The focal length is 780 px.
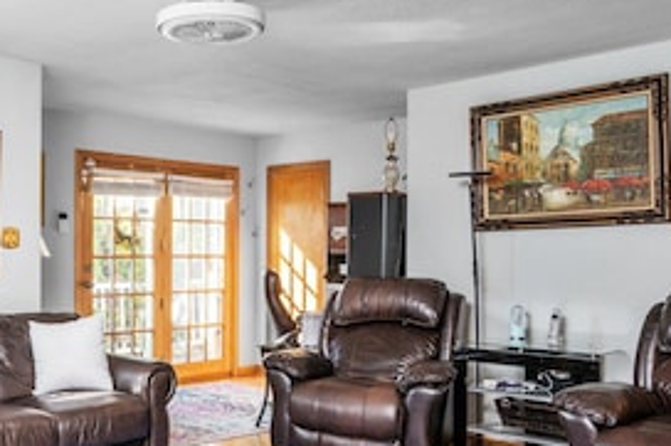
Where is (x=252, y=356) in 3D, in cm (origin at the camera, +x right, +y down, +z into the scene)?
(-86, 136, 785)

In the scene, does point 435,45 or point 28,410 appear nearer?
point 28,410

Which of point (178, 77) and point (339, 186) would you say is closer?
point (178, 77)

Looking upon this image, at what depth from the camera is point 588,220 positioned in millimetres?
4937

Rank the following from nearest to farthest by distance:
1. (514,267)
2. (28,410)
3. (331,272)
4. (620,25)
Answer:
(28,410) → (620,25) → (514,267) → (331,272)

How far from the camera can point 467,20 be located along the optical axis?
4.16 metres

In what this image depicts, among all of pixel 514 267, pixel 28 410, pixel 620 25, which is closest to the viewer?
pixel 28 410

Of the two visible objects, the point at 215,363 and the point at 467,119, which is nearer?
the point at 467,119

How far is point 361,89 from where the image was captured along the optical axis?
5.71 metres

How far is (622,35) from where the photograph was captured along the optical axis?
459 cm

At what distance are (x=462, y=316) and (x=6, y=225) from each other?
2835 mm

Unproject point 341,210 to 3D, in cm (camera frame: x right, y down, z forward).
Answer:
(2, -11, 722)

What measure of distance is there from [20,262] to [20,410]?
4.54 feet

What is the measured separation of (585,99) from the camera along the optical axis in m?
4.95

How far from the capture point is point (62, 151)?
6.10 m

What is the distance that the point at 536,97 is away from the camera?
5.13 m

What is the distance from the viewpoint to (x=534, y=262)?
5150 mm

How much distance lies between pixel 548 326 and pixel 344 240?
2526 millimetres

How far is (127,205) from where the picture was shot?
21.9ft

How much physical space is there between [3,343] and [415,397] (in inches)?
85.9

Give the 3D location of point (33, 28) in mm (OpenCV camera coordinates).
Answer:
(-1593, -1035, 3904)

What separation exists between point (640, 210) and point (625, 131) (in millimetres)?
457

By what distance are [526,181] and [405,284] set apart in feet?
3.20
